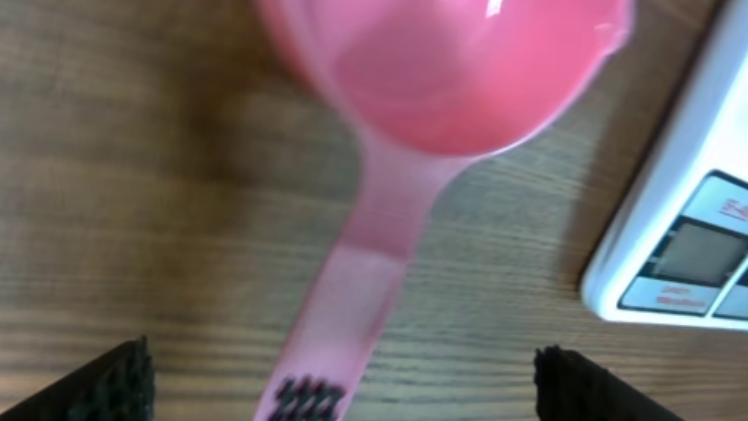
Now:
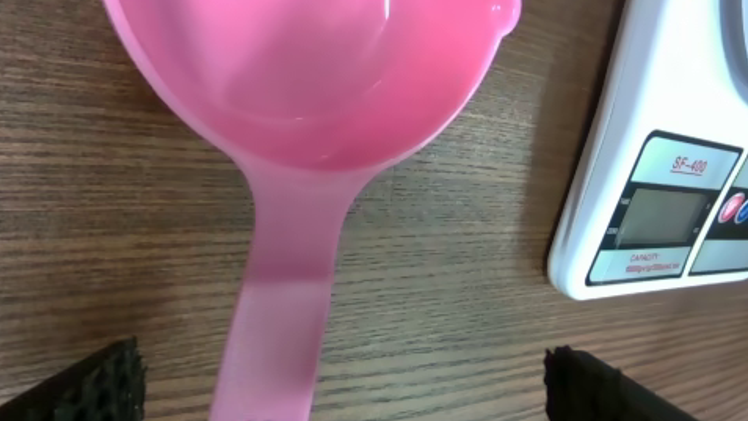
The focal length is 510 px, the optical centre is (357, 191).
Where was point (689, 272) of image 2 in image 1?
[713, 313]
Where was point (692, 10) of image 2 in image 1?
out of view
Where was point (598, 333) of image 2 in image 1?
[612, 357]
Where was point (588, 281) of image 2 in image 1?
[620, 304]
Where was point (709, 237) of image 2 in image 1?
[739, 283]
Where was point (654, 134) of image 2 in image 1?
[713, 173]
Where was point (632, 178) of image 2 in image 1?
[683, 212]
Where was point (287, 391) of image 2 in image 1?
[348, 352]
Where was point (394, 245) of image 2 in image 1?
[447, 237]
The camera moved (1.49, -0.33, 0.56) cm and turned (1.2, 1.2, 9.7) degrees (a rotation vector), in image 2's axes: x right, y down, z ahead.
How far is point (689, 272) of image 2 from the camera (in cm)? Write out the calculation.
Match in image 1: (713, 313)
Lens distortion: small
With the camera's turn undone = (713, 313) rotated by (-1.2, -1.2, -9.7) degrees = (715, 262)
Disparity in x = 715 - 689 = 26 px
Pixels from centre = 715 - 357 = 358 px
Depth = (focal length * move right - pixels from centre * move ahead) / disparity = (510 * 1.49 - 358 * 0.56) / 26 = (759.9 - 200.48) / 26 = 559.42 / 26 = 21.5 cm
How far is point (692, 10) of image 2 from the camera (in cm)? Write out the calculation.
Match in image 1: out of view, so can't triangulate
Depth: about 14.9 cm
